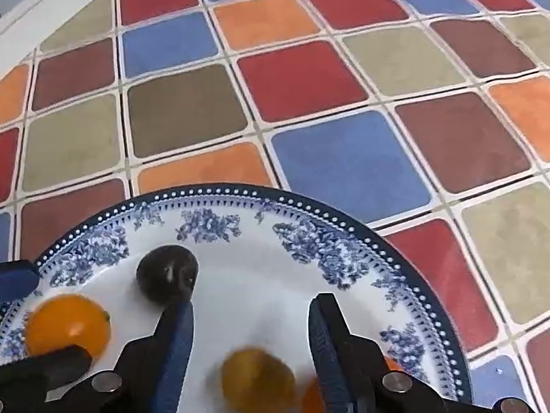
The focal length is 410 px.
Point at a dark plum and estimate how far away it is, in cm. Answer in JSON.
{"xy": [167, 266], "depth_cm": 16.2}
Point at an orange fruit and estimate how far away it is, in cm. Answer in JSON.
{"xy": [66, 325], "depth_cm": 14.5}
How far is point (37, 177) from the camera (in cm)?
22.5
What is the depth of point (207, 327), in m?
0.17
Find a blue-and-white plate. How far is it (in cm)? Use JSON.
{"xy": [363, 262], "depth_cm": 16.6}
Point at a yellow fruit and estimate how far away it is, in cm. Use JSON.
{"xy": [258, 382], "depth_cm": 13.4}
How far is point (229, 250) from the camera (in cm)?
18.0
